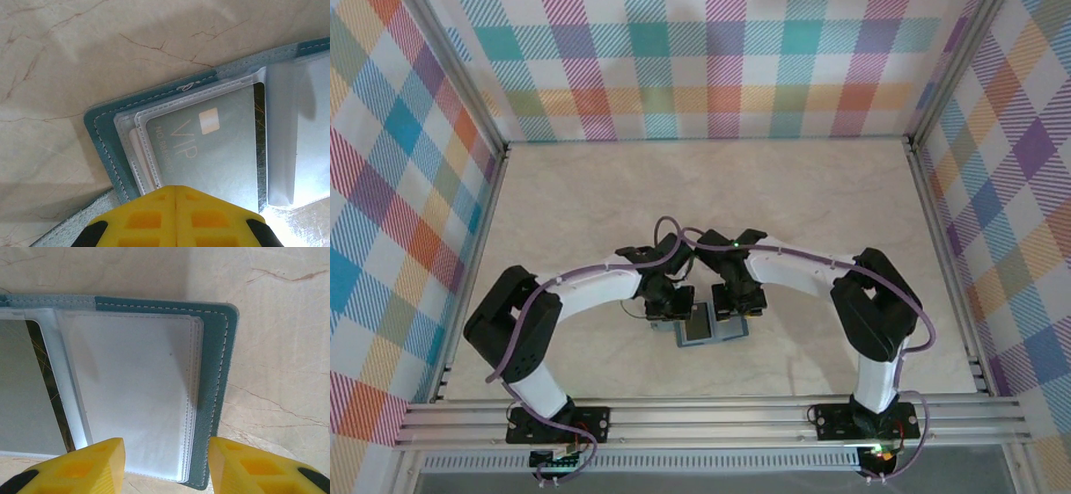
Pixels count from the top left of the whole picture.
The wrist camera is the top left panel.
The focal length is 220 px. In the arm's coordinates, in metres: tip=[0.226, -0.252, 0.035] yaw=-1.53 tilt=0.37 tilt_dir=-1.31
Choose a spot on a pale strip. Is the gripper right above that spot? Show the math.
Pale strip: at (139, 157)
Going straight down, the gripper lands at: (169, 186)
Gap right in the picture ~ -0.012 m
Gap up in the picture ~ 0.018 m
Picture right, in the arm's axes = (cos(yaw), sin(yaw)) = (cos(-1.53), sin(-1.53)) = (0.041, -0.999)
Picture up, in the arm's axes = (-sin(yaw), cos(yaw)) = (0.999, 0.041)
Move = gap right * picture right + gap up * picture up = -0.012 * (0.041, -0.999) + 0.018 * (0.999, 0.041) = (0.017, 0.013) m
New position = tip + move = (0.226, -0.252) + (0.017, 0.013) = (0.243, -0.239) m
Distance to move = sqrt(0.017**2 + 0.013**2) = 0.021 m
Lined up (within 0.02 m)? 0.021 >= 0.02, so no
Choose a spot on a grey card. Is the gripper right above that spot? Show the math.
Grey card: at (210, 147)
Going straight down, the gripper lands at: (169, 186)
Gap right in the picture ~ 0.020 m
Gap up in the picture ~ 0.017 m
Picture right, in the arm's axes = (cos(yaw), sin(yaw)) = (cos(-1.53), sin(-1.53)) = (0.041, -0.999)
Picture up, in the arm's axes = (-sin(yaw), cos(yaw)) = (0.999, 0.041)
Move = gap right * picture right + gap up * picture up = 0.020 * (0.041, -0.999) + 0.017 * (0.999, 0.041) = (0.018, -0.019) m
New position = tip + move = (0.226, -0.252) + (0.018, -0.019) = (0.244, -0.271) m
Distance to move = sqrt(0.018**2 + (-0.019)**2) = 0.026 m
Lined up (within 0.02 m)? 0.026 >= 0.02, so no
